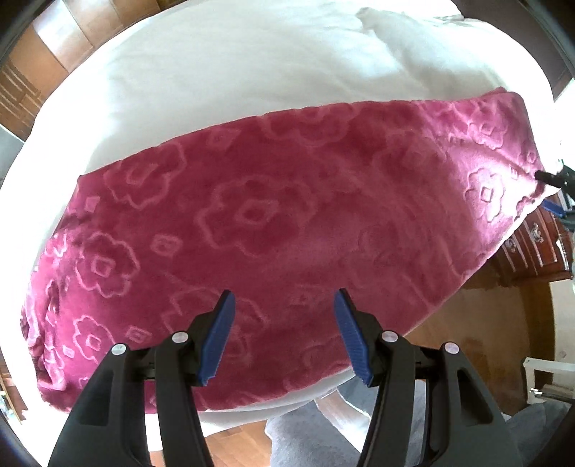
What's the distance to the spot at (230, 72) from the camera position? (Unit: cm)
The depth is 23.6 cm.
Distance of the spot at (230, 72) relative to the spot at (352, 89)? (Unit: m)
Looks like 0.171 m.
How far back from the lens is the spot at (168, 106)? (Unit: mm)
That's 230 mm.
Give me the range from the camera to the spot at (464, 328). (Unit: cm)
89.2 cm, roughly.
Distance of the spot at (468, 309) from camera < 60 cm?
no
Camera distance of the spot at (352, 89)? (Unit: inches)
It's roughly 10.0 in from the lens.
